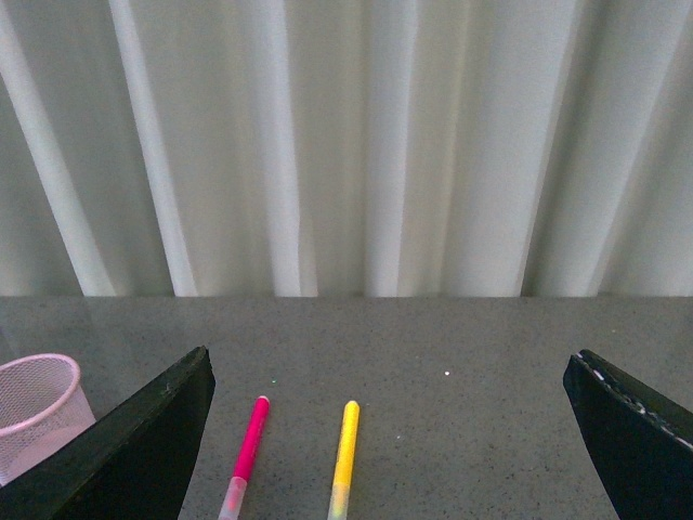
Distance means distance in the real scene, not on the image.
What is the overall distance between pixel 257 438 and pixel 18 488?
1.244 feet

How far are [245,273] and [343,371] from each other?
0.26m

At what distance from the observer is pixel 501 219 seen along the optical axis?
58.8 cm

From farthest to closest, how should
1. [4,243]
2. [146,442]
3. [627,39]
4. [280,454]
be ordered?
[4,243]
[627,39]
[280,454]
[146,442]

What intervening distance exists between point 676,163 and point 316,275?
0.50m

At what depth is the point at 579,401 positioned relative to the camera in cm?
9.3

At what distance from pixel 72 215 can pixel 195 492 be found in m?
0.41

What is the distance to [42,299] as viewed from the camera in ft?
2.10

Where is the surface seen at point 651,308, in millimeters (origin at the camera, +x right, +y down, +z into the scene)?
(437, 62, 613)

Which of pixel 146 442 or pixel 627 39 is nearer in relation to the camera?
pixel 146 442

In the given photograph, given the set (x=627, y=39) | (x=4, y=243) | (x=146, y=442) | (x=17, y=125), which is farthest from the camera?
(x=4, y=243)

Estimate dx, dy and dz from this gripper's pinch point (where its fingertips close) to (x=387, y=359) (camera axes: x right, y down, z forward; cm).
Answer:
(4.1, 9.2, 42.4)

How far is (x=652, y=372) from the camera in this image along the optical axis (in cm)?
50.0

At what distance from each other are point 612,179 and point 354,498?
47.7cm

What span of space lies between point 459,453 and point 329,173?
14.60 inches

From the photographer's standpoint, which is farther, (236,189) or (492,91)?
(236,189)

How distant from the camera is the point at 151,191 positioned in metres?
0.61

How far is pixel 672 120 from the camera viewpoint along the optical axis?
1.695 ft

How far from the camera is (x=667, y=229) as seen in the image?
1.928ft

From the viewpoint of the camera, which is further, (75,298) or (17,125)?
(75,298)

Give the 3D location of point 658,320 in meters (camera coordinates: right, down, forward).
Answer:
(0.430, 0.075, 0.588)

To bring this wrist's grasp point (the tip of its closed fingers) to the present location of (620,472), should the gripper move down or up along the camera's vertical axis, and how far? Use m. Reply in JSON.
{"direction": "down", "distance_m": 0.017}

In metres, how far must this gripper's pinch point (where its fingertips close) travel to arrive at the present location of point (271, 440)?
0.36

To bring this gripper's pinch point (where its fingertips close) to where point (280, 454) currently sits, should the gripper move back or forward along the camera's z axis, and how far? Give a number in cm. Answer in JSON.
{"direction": "forward", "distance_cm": 30.5}

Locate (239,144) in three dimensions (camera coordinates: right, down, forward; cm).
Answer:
(-14.3, -16.1, 57.4)

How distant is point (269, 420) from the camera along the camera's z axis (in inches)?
17.40

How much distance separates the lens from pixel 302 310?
24.35 inches
